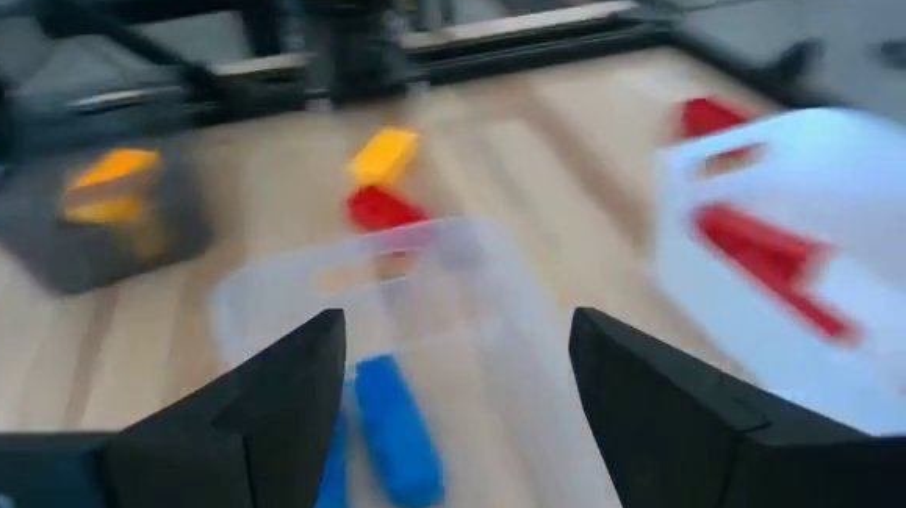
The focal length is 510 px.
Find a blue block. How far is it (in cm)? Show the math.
Pixel: (407, 461)
Edge pixels: (368, 446), (422, 422)
Apparent size = √((422 − 368)² + (446 − 422)²) = 59 px
Real size ≈ 2.6 cm
Depth = focal length × real size / apparent size = 510 × 2.6 / 59 = 22.5 cm
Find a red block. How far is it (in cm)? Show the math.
Pixel: (382, 211)
Edge pixels: (348, 208), (421, 208)
Apparent size = 421 − 348 = 73 px
Real size ≈ 5.6 cm
Depth = focal length × real size / apparent size = 510 × 5.6 / 73 = 39.1 cm
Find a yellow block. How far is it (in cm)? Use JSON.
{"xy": [379, 163], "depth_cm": 41.7}
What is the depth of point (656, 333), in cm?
29.1
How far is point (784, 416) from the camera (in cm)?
6.2
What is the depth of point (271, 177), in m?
0.450
